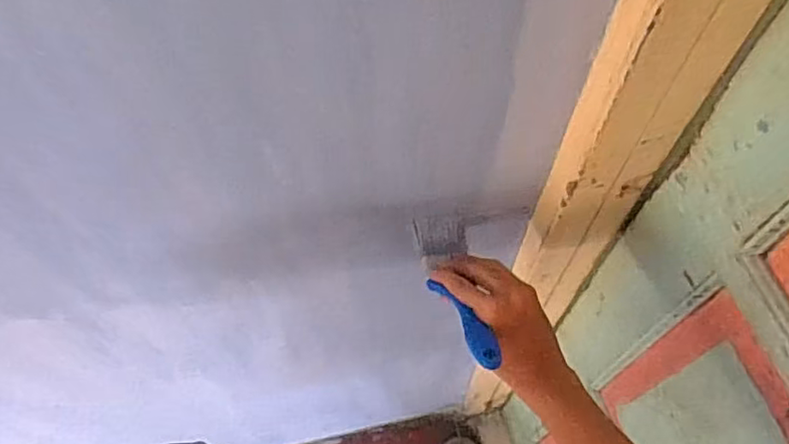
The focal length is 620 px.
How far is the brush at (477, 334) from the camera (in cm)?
55.0
